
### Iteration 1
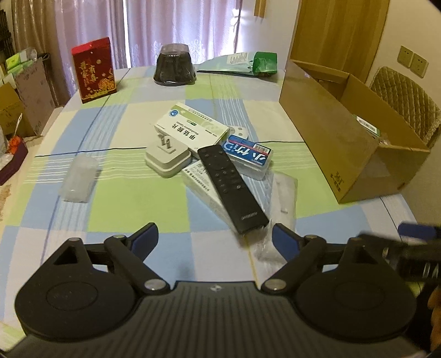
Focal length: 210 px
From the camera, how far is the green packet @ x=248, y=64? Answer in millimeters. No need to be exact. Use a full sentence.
Relative to the camera, the green packet @ x=248, y=64 sits at a depth of 586 millimeters.

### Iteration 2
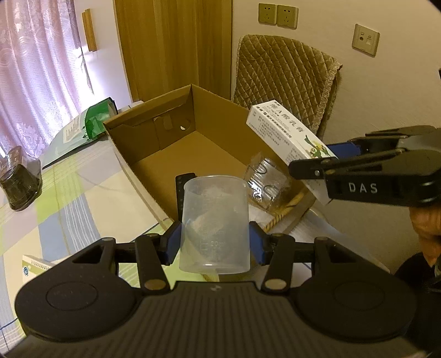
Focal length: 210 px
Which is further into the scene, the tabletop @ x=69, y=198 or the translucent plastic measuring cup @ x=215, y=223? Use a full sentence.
Of the tabletop @ x=69, y=198 and the translucent plastic measuring cup @ x=215, y=223, the more distant from the viewpoint is the tabletop.
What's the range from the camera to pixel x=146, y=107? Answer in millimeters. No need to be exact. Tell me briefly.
The camera sees pixel x=146, y=107 at a depth of 374 millimeters.
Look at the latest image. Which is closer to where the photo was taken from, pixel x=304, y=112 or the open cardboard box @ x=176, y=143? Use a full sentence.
Of pixel x=304, y=112 and the open cardboard box @ x=176, y=143, the lower depth value goes to the open cardboard box @ x=176, y=143.
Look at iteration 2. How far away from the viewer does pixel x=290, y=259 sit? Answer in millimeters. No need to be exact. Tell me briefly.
Looking through the camera, pixel x=290, y=259 is about 75 millimeters away.
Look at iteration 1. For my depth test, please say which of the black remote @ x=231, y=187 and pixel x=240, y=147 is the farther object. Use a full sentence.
Comparing pixel x=240, y=147 and the black remote @ x=231, y=187, the more distant object is pixel x=240, y=147.
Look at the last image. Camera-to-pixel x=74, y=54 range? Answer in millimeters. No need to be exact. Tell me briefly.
The camera sees pixel x=74, y=54 at a depth of 892 millimeters.
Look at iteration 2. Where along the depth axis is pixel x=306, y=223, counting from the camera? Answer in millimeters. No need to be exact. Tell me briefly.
In camera coordinates, pixel x=306, y=223 has a depth of 325 millimeters.
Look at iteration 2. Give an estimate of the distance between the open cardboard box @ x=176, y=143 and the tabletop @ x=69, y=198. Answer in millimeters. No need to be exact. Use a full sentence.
As the crow flies, the open cardboard box @ x=176, y=143 to the tabletop @ x=69, y=198 is 284 millimeters.
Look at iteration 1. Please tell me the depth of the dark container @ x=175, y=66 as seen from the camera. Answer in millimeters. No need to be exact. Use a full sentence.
Along the camera's viewing axis, the dark container @ x=175, y=66 is 502 millimeters out.
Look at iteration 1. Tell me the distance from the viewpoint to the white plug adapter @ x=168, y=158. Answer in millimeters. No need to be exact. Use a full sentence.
The distance between the lens and the white plug adapter @ x=168, y=158 is 304 millimeters.
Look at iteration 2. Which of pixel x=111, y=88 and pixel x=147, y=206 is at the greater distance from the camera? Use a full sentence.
Of pixel x=111, y=88 and pixel x=147, y=206, the more remote from the camera is pixel x=111, y=88.
